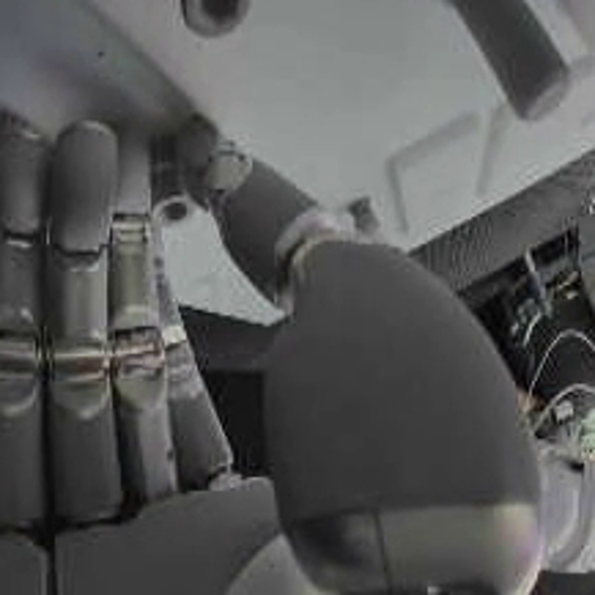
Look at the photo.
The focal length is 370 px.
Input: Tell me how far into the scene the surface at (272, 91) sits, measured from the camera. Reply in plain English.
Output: Estimated at 10.4 centimeters.
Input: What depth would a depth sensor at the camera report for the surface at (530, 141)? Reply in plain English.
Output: That's 21.6 centimeters.
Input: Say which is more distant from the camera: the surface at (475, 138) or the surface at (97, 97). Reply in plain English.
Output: The surface at (475, 138) lies farther out.
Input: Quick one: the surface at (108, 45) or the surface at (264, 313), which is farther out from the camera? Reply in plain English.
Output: The surface at (264, 313) is farther.
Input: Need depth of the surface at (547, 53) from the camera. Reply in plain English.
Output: 6.7 centimeters from the camera.
